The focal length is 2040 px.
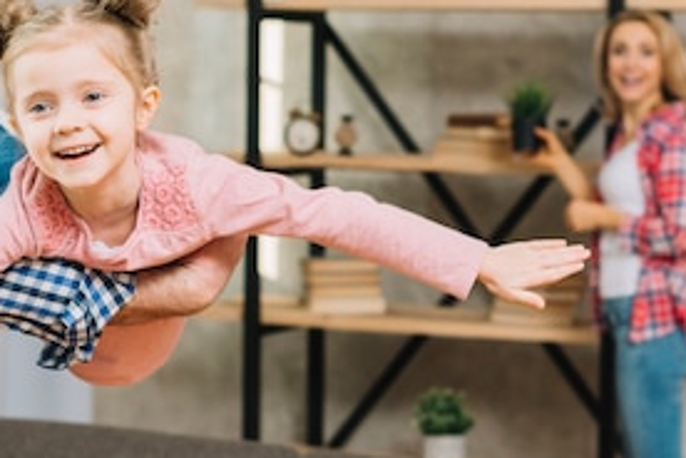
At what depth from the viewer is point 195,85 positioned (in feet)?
20.6

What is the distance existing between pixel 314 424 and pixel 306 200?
4.07 meters

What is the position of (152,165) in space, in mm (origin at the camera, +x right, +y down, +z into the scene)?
(-180, -60, 1934)

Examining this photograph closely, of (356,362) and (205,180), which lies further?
(356,362)

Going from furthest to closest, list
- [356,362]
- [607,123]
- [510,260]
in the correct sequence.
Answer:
[356,362] → [607,123] → [510,260]

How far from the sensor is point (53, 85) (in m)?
1.81

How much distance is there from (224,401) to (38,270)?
444 centimetres

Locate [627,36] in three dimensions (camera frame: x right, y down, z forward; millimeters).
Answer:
(692, -469, 4990)

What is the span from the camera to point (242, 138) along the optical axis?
20.2 ft

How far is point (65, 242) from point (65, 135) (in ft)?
0.48

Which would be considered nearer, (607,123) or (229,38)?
(607,123)

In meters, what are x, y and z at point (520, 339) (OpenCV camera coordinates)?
(0.48, 0.30, 5.57)

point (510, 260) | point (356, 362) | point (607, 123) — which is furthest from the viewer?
point (356, 362)

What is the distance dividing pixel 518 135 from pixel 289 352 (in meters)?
1.20

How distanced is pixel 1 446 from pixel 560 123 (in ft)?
6.65

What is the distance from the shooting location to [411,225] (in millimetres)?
1929

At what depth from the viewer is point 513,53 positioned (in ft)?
19.1

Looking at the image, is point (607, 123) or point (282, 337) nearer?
point (607, 123)

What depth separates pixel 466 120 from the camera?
5485 millimetres

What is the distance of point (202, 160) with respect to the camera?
1956mm

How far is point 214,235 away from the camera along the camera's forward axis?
194 centimetres

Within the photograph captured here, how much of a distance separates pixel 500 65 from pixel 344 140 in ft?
1.70

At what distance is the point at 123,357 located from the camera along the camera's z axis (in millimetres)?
2068
